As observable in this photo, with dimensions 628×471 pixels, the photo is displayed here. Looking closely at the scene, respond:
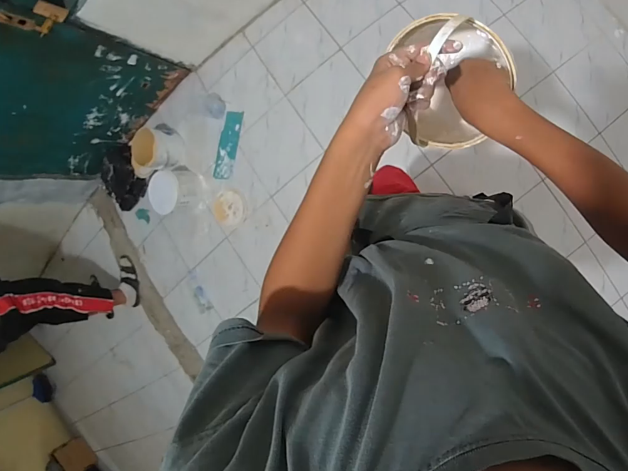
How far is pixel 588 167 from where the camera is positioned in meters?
0.29

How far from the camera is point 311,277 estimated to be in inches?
15.11

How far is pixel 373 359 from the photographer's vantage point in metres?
0.23

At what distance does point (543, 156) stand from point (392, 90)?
0.531ft

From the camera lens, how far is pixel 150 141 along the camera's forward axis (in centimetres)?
165.8

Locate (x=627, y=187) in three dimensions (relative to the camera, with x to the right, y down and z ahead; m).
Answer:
(0.288, -0.038, 0.269)

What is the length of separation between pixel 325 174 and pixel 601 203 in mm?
270

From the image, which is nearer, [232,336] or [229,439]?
[229,439]

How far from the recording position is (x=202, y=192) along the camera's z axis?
5.740ft

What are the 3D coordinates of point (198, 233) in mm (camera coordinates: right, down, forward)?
(-558, 2, 1797)

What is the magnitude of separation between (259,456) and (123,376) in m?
2.59

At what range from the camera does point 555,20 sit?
1.07 metres

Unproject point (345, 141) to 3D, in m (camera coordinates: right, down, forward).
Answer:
(0.028, -0.087, 0.352)

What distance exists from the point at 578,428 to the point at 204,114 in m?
1.78

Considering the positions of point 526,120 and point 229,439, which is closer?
point 229,439

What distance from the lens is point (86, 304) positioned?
1.66 m

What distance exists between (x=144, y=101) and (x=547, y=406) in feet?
6.42

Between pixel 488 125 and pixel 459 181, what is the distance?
110.0cm

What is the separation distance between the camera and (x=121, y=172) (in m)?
1.84

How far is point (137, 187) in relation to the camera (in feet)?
6.29
